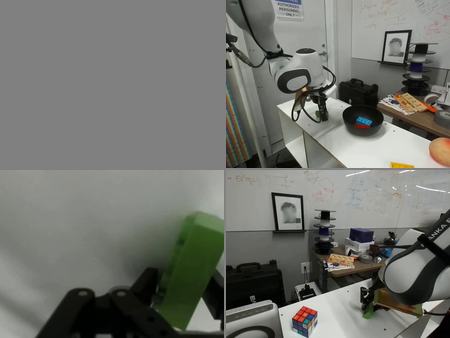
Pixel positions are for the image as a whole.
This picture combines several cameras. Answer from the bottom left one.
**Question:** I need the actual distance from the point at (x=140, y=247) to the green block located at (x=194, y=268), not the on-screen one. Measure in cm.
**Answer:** 3.3 cm.

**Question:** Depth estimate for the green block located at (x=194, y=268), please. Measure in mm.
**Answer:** 131 mm.

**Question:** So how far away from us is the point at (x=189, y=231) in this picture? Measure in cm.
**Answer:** 12.5 cm.

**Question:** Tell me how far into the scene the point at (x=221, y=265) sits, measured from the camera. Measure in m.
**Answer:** 0.157 m.

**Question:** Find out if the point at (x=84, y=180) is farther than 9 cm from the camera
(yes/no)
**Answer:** Yes.

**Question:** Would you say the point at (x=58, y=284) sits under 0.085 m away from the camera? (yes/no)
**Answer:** No.

